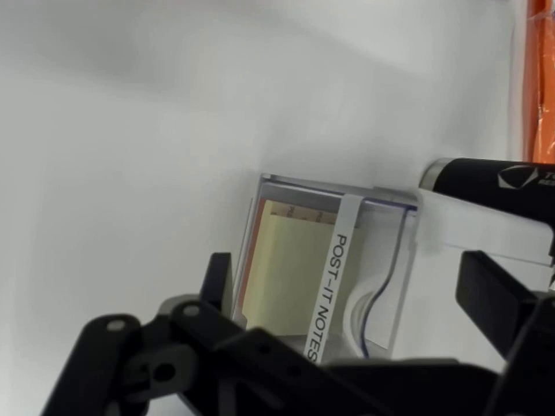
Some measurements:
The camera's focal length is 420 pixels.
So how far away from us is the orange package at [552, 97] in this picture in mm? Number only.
447
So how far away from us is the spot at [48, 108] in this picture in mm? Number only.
217
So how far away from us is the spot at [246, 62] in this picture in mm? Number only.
274
